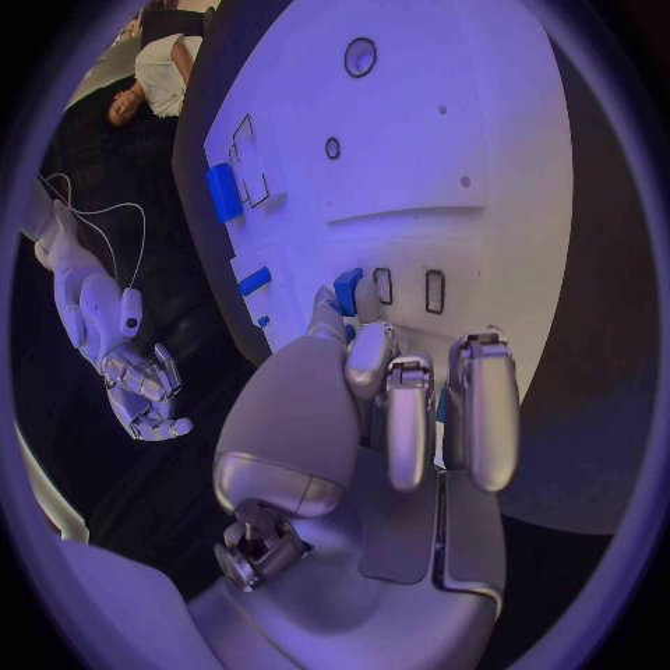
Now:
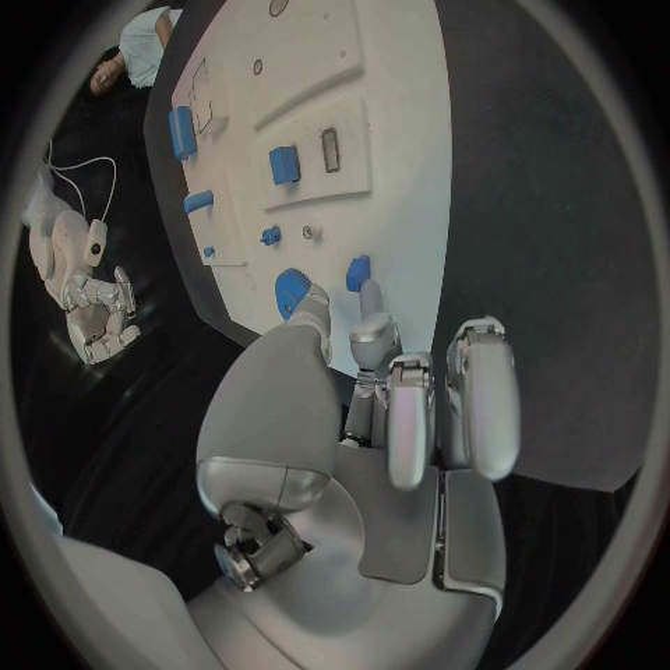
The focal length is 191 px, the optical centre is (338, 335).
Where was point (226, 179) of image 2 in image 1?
[286, 261]
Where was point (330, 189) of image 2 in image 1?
[426, 326]
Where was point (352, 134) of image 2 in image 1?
[462, 284]
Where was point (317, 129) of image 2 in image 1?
[421, 264]
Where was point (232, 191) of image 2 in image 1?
[294, 275]
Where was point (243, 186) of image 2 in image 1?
[310, 276]
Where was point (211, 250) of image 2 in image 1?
[266, 320]
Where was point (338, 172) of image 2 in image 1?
[440, 315]
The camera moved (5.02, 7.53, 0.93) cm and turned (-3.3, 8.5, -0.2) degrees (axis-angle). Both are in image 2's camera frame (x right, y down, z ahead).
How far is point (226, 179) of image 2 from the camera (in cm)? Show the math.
In image 1: (286, 261)
Lens distortion: too large to triangulate
Depth by eye ≈ 18.0 cm
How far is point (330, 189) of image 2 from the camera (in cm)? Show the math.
In image 1: (426, 326)
Lens distortion: too large to triangulate
Depth by eye ≈ 12.6 cm
